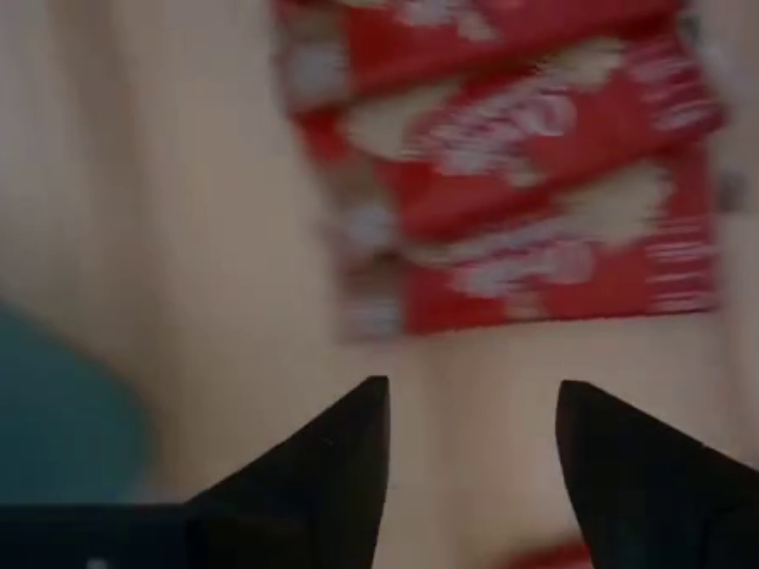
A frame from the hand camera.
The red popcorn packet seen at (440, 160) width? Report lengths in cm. 5.4 cm
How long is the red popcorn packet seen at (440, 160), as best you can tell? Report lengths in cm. 14.7 cm
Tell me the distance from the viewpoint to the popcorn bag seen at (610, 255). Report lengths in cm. 21.7 cm
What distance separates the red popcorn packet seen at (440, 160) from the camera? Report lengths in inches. 8.2 in
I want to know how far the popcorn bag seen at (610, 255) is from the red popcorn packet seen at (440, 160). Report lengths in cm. 7.6 cm
